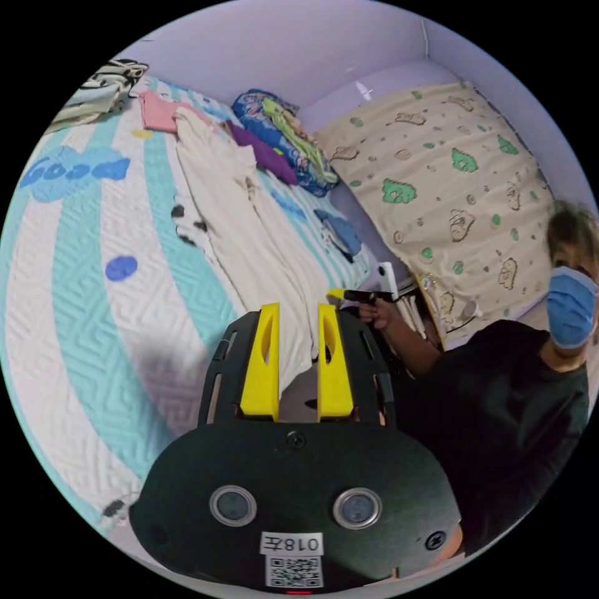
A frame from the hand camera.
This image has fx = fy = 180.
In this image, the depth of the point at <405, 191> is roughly 110 cm.
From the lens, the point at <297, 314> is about 39 cm away.
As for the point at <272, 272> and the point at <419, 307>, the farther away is the point at <419, 307>.
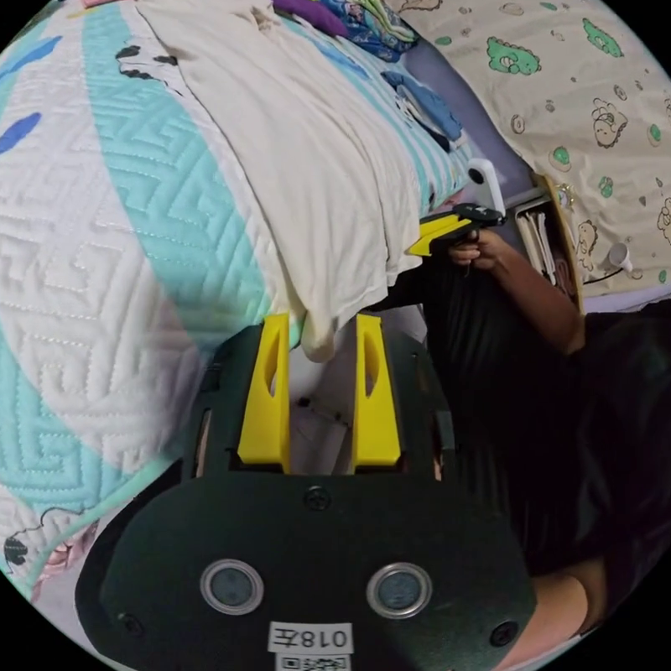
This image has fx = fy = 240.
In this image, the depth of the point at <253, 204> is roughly 15 cm.
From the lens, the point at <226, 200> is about 13 cm away.
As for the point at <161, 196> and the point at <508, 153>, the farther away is the point at <508, 153>.
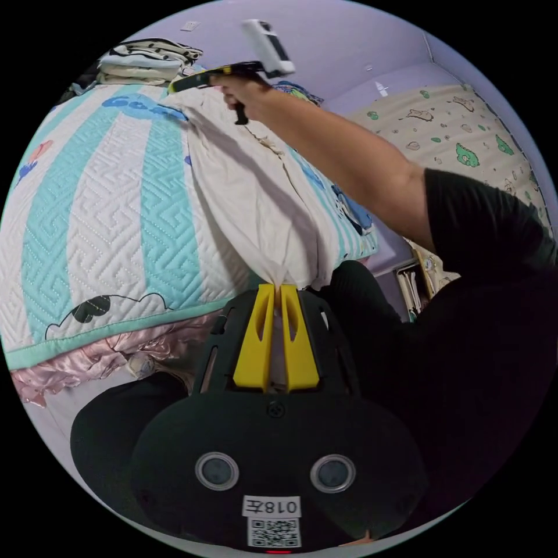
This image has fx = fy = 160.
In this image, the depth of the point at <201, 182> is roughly 23 cm.
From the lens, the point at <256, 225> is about 31 cm away.
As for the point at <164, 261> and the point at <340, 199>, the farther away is the point at <340, 199>.
